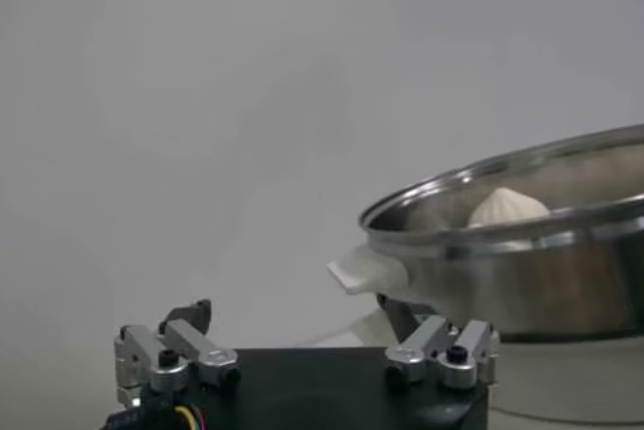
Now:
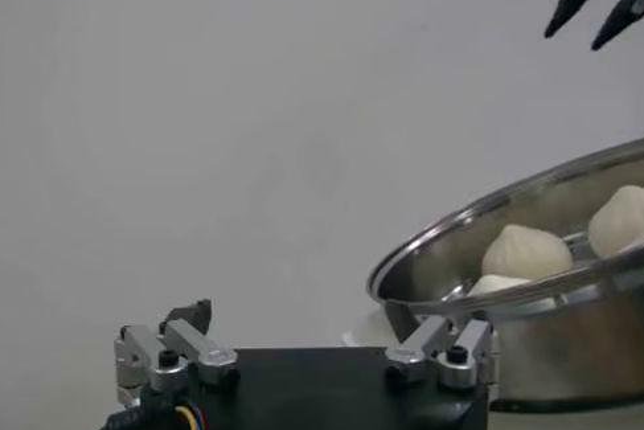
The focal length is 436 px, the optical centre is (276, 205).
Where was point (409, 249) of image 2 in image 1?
[405, 196]
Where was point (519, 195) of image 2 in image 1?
[517, 163]
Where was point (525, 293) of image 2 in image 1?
[506, 232]
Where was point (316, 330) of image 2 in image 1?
[298, 268]
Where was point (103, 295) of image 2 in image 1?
[97, 204]
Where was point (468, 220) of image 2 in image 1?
[465, 179]
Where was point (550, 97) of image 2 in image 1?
[564, 79]
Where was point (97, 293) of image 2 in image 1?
[91, 201]
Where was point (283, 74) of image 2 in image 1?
[306, 11]
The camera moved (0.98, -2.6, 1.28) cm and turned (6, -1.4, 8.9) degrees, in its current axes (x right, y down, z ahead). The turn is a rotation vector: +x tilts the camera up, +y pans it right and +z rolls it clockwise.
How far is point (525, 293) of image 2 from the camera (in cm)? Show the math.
Same point in image 1: (506, 232)
Lens distortion: small
With the camera's turn undone = (506, 232) rotated by (-6, 1.4, -8.9) degrees = (527, 241)
Disparity in y = 241 - 293 = -52 px
Pixels from centre = 241 - 205 = 36 px
Depth = (focal length * move down - pixels from centre * move ahead) / disparity = (436 * (-2.6) - 36 * 1.28) / (-52) = (-1133.6 - 46.08) / (-52) = -1179.68 / (-52) = 22.7 cm
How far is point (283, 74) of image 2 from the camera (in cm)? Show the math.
Same point in image 1: (306, 11)
Lens distortion: small
With the camera's turn undone = (306, 11) rotated by (-6, 1.4, -8.9) degrees = (290, 60)
Disparity in y = 60 - 74 = -14 px
Pixels from centre = 60 - 205 = -145 px
Depth = (focal length * move down - pixels from centre * move ahead) / disparity = (436 * (-2.6) - (-145) * 1.28) / (-14) = (-1133.6 - (-185.6)) / (-14) = -948 / (-14) = 67.7 cm
